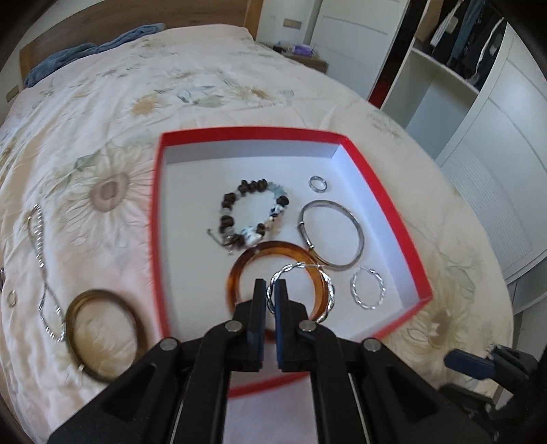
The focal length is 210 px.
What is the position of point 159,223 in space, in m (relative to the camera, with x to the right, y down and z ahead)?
(-0.083, -0.005, 0.141)

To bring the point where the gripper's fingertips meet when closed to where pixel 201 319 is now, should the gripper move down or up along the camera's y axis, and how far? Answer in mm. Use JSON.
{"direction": "down", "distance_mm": 27}

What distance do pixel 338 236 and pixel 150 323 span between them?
0.176 metres

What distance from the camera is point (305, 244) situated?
0.177 m

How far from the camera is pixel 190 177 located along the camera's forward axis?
184 millimetres

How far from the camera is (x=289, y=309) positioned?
89mm

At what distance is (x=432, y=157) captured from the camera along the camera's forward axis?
48.12 inches

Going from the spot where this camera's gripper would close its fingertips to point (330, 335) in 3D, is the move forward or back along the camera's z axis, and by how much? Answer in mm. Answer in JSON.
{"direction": "back", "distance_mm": 58}

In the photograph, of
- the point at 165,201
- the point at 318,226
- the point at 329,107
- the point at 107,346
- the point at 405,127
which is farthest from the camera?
the point at 405,127

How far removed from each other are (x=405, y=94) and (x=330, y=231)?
153.7 centimetres

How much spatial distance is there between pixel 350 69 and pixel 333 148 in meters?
1.418

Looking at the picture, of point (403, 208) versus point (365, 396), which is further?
point (403, 208)

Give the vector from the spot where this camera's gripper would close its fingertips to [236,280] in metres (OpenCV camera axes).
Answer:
(-0.024, 0.000, 0.013)

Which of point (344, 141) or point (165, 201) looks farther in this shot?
point (344, 141)

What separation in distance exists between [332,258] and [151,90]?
438mm

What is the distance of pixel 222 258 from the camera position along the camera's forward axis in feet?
0.507

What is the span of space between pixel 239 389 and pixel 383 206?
19.9cm

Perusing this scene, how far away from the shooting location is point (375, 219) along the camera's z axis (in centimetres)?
20.3

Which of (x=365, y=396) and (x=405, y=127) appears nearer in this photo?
(x=365, y=396)

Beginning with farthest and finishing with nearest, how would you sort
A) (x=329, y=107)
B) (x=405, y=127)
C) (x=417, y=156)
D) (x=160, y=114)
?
(x=405, y=127)
(x=329, y=107)
(x=417, y=156)
(x=160, y=114)

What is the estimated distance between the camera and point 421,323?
0.157 meters

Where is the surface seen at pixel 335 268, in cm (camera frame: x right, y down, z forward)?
(5.6, 3.3, 17.1)

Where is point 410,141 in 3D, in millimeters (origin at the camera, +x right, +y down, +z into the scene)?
(278, -177, 324)

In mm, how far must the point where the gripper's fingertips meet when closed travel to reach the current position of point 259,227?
53

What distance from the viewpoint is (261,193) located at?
0.192m

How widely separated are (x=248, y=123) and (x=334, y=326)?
0.823 feet

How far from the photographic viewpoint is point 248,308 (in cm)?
9.3
